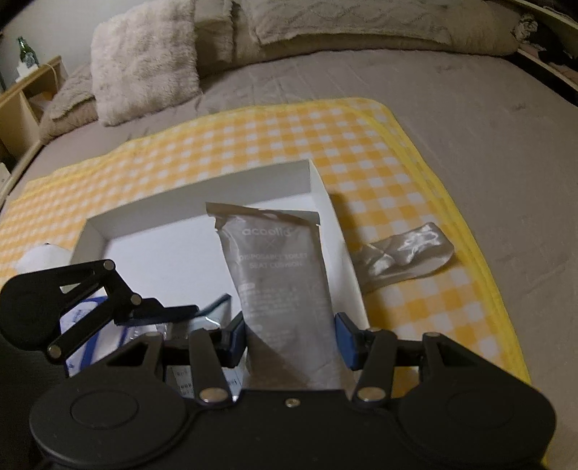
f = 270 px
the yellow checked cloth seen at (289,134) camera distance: 40.7 centimeters.
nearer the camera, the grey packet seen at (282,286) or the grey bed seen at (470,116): The grey packet.
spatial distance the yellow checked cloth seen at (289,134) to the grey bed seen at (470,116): 37.4 centimeters.
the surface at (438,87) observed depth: 48.8 centimeters.
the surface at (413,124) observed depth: 39.9 centimeters.
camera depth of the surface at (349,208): 30.6 centimeters.
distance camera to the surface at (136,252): 30.0 centimeters.
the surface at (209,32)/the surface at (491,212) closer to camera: The surface at (491,212).
